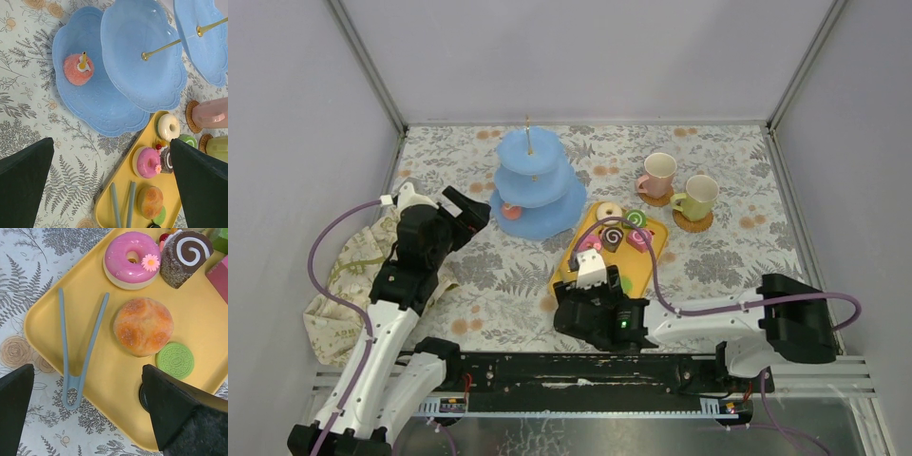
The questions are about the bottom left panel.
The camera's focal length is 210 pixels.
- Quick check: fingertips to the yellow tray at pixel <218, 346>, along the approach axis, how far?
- About 7.6 centimetres along the axis.
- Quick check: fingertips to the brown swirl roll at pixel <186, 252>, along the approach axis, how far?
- About 14.7 centimetres along the axis.
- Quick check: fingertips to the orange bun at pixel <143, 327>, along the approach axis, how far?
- About 6.9 centimetres along the axis.
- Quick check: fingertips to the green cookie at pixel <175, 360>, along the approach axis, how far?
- About 5.6 centimetres along the axis.
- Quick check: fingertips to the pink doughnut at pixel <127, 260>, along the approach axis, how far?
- About 14.2 centimetres along the axis.
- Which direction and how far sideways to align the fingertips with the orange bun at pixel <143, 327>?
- Estimate: 5.7 centimetres right.
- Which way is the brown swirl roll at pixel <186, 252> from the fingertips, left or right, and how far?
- I'd say 11.1 centimetres right.
